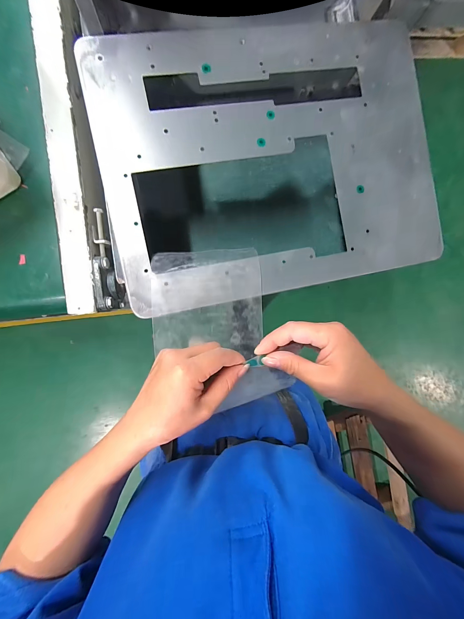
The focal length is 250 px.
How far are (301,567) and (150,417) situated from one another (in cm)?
13.8

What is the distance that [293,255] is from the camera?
1.134 feet

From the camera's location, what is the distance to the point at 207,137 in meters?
0.328

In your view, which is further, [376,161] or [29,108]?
[29,108]

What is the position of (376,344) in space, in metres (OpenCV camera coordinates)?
(0.782, 0.188, 1.371)

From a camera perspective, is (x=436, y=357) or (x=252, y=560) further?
(x=436, y=357)

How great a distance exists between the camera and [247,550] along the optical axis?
0.551 feet

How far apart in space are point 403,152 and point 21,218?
1.984 feet

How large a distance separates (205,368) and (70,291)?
34.9 cm

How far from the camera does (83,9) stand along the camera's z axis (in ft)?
1.356

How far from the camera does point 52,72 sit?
41.5cm

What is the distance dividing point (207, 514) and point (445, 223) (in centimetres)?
181.7

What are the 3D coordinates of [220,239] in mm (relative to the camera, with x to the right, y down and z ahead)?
(-21, -131, 471)

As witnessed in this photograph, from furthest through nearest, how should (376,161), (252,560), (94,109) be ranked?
(376,161) → (94,109) → (252,560)

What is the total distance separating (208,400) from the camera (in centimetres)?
20.7

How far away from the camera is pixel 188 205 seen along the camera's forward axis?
1.453 ft

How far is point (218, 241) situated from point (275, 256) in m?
0.163

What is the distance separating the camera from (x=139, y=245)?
31.7 centimetres

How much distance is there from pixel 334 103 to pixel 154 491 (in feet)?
1.715

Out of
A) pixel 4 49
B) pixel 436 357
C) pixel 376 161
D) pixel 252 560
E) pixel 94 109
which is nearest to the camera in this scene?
pixel 252 560

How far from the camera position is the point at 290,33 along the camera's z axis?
1.157ft

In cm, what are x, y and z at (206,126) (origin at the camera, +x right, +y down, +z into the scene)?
(-3.3, -23.6, 32.6)

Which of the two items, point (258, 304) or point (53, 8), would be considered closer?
point (258, 304)
